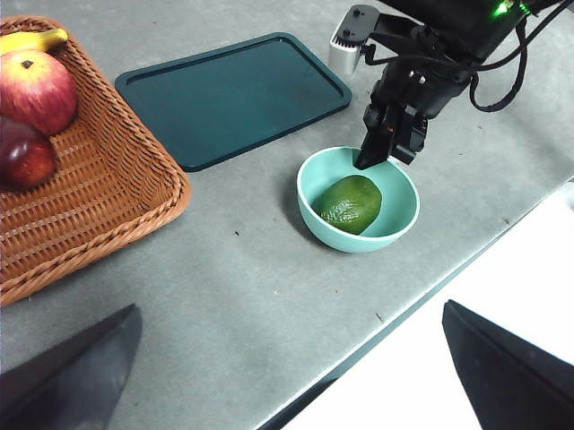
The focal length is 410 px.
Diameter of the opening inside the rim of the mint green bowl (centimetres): 11.0
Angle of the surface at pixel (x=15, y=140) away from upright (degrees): 72
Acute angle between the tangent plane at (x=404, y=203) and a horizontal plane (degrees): 69
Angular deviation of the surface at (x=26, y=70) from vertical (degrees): 80
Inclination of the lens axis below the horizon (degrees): 55
